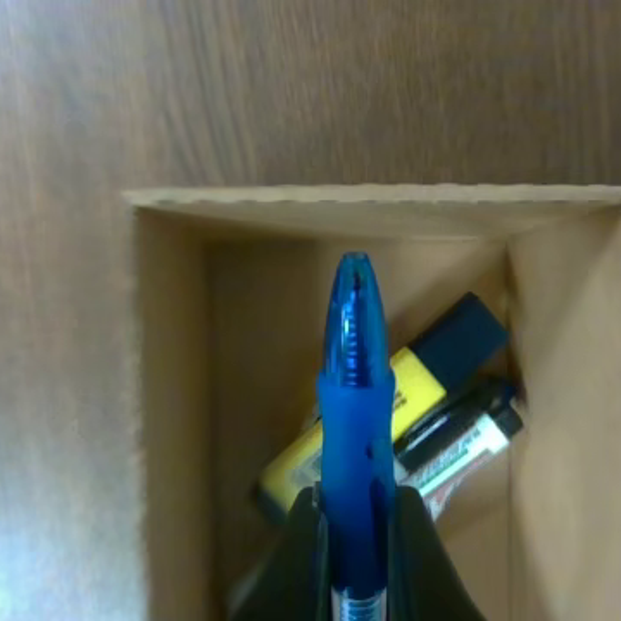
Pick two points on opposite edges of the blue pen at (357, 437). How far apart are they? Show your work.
Physical span ~ 1.0 cm
Endpoints: (323, 437), (390, 437)
Apparent span = 390 - 323 = 67 px
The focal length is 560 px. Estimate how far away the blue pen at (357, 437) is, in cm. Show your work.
Depth = focal length * physical span / apparent span = 560 * 1.0 / 67 = 8.4 cm
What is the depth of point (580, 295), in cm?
18.1
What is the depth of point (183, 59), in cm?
23.4
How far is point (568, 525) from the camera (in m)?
0.194
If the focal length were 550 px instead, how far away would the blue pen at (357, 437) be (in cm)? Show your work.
Depth = focal length * physical span / apparent span = 550 * 1.0 / 67 = 8.2 cm
